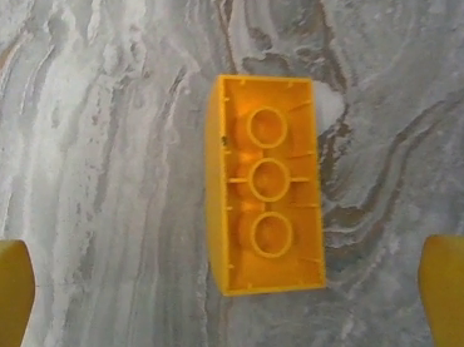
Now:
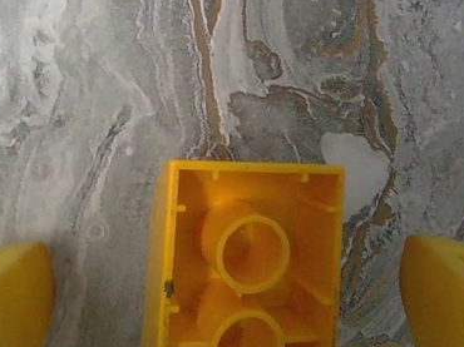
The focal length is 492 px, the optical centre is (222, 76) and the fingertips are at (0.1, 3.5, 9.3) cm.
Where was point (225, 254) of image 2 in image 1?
[251, 126]
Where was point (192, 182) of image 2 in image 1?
[230, 90]
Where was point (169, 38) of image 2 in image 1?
[205, 27]
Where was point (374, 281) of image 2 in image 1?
[343, 171]
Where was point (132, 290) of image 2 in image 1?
[195, 173]
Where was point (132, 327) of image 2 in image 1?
[197, 196]
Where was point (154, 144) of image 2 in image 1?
[201, 88]
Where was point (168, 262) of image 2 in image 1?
[222, 126]
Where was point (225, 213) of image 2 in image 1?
[249, 106]
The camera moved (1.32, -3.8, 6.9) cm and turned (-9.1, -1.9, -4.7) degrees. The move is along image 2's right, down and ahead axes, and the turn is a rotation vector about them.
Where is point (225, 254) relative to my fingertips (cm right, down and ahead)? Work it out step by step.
Match in image 1: (251, 126)
Lens distortion: small
Corrected for the turn = (251, 126) rotated by (9.1, 1.9, 4.7) degrees = (266, 51)
Parallax in y = 51 - 254 = -203 px
Pixels from centre = 51 - 76 = -25 px
Depth = (focal length · move down - pixels from centre · move ahead) / parallax = (492 · (-3.8) - (-25) · 6.9) / (-203) = (-1869.6 - (-172.5)) / (-203) = -1697.1 / (-203) = 8.4 cm
Right of the camera = (x - centre x) · depth / focal length = (225 - 222) · 8.4 / 492 = 0.1 cm
Down from the camera = (y - centre y) · depth / focal length = (254 - 76) · 8.4 / 492 = 3.0 cm
From the fingertips = (right, down, depth) - fingertips = (0.1, 3.0, 8.4) - (0.1, 3.5, 9.3) = (0.0, -0.5, -0.9) cm
Between the fingers? yes
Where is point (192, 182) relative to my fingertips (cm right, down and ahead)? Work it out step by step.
Match in image 1: (230, 90)
Lens distortion: small
Corrected for the turn = (230, 90) rotated by (9.1, 1.9, 4.7) degrees = (249, 13)
Parallax in y = 13 - 182 = -169 px
Pixels from centre = 13 - 76 = -63 px
Depth = (focal length · move down - pixels from centre · move ahead) / parallax = (492 · (-3.8) - (-63) · 6.9) / (-169) = (-1869.6 - (-434.7)) / (-169) = -1434.9 / (-169) = 8.5 cm
Right of the camera = (x - centre x) · depth / focal length = (192 - 222) · 8.5 / 492 = -0.5 cm
Down from the camera = (y - centre y) · depth / focal length = (182 - 76) · 8.5 / 492 = 1.8 cm
From the fingertips = (right, down, depth) - fingertips = (-0.5, 1.8, 8.5) - (0.1, 3.5, 9.3) = (-0.6, -1.7, -0.8) cm
Between the fingers? no
